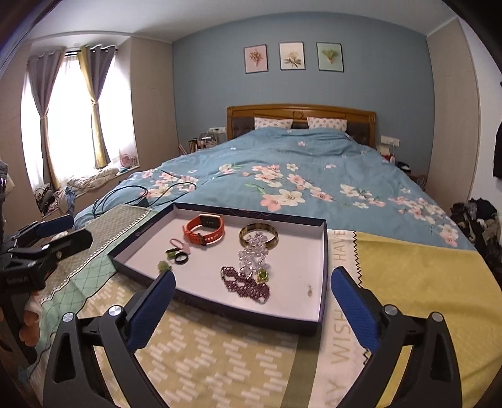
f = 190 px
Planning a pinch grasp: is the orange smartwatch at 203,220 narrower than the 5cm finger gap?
no

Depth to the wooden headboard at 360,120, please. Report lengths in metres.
1.689m

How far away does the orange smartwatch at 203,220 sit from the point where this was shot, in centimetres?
33.8cm

